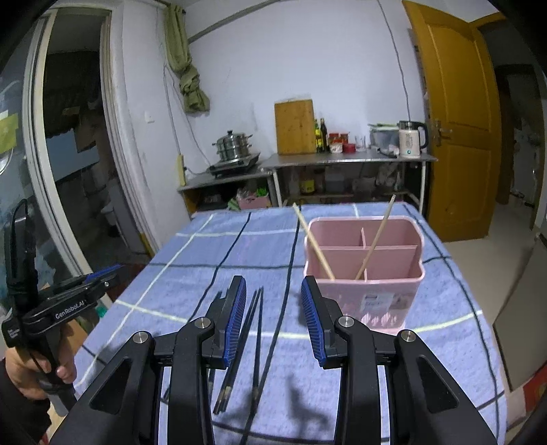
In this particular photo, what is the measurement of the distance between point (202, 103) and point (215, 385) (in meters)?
1.900

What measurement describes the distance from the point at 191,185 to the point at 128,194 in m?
0.480

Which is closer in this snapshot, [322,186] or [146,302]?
[146,302]

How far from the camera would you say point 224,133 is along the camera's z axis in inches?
65.73

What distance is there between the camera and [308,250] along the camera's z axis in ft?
0.837

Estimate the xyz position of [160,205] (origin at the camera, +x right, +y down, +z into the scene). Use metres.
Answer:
(-0.763, -0.174, 1.308)

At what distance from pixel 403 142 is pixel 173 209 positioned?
1.630m

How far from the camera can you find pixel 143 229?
1.330 metres

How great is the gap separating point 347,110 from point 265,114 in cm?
65.6

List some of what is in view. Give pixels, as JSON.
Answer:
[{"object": "pink divided utensil holder", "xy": [366, 274]}, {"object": "orange door", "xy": [455, 137]}]

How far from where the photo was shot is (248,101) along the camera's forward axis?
149.8cm

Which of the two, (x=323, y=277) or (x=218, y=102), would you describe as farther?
(x=218, y=102)

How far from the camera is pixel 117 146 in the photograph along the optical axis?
103.5 cm

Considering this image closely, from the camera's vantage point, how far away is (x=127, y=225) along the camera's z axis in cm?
174.3

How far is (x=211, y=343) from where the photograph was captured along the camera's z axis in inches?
2.75

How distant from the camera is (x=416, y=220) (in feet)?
1.522

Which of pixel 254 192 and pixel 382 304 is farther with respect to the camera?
pixel 254 192

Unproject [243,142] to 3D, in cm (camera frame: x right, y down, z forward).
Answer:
(-19.9, -63.6, 142.5)
